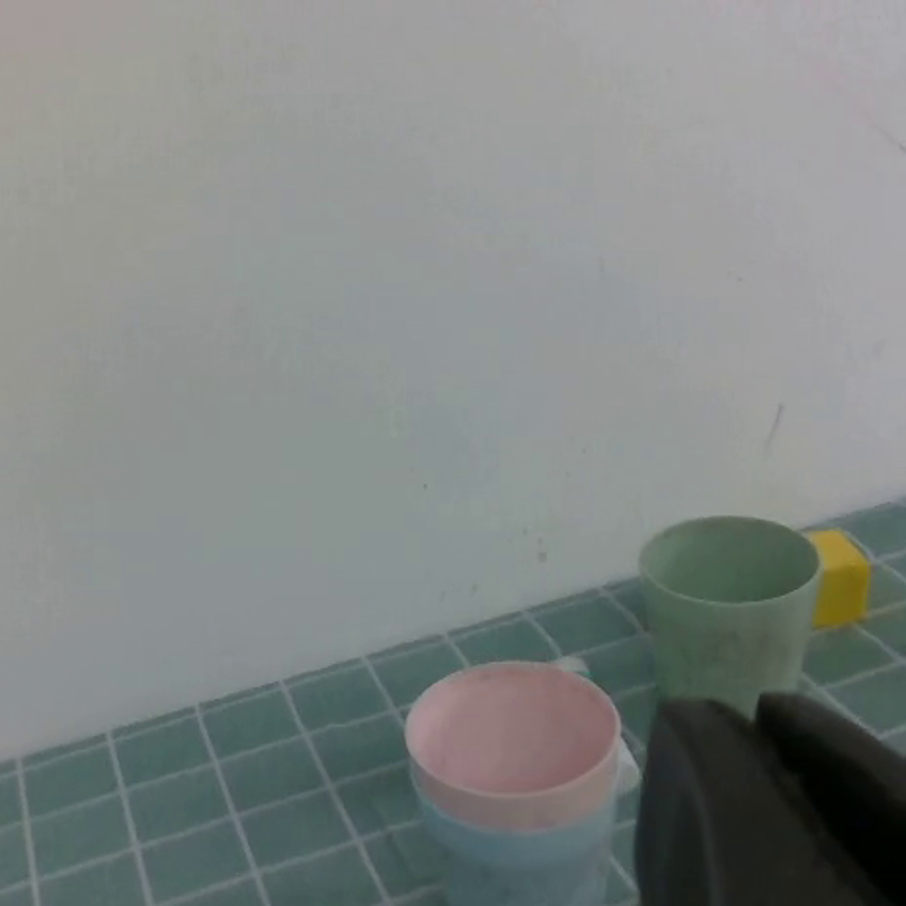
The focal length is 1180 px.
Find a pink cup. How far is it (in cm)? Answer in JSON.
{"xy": [512, 742], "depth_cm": 47.8}
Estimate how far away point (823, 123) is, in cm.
61.6
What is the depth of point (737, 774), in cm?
9.5
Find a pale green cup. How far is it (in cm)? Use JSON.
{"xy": [731, 584], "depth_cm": 58.9}
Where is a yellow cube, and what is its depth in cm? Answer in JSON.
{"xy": [848, 571], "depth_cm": 62.4}
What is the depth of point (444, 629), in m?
0.688
